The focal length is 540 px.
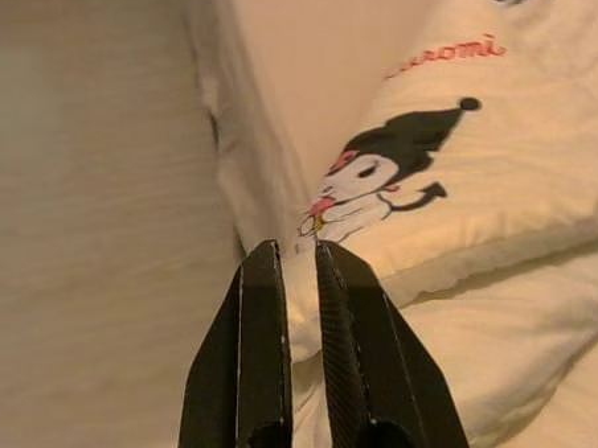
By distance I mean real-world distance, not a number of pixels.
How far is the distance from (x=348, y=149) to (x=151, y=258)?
1.867 ft

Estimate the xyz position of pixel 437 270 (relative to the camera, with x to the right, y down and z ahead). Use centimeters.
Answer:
(10.4, 3.5, 42.4)

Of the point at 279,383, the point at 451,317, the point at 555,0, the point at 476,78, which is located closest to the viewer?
the point at 279,383

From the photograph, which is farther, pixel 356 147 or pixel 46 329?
pixel 46 329

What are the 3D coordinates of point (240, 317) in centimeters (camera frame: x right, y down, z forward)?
(-0.9, 1.5, 8.5)

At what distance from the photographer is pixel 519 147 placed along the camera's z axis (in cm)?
50.4

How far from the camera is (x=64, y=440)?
80.3 centimetres

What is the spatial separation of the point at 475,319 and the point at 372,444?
387mm

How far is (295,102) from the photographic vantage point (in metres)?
0.64

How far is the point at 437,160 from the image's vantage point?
0.47m

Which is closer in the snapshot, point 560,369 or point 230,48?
point 560,369

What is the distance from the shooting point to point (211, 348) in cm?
8.3

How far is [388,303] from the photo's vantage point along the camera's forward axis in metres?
0.09

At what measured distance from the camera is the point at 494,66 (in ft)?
1.91

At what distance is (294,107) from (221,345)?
1.886ft

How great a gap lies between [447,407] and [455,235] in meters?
0.36

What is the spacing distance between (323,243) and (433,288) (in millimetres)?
337

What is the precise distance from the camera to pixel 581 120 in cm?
53.2

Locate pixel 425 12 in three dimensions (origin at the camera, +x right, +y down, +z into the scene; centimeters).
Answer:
(17.2, -28.9, 73.3)

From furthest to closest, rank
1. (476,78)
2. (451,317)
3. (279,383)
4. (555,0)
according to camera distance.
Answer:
(555,0), (476,78), (451,317), (279,383)

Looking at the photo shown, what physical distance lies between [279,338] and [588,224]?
45.2 centimetres

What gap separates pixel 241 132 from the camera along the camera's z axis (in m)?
0.73

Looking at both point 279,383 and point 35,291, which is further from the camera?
point 35,291
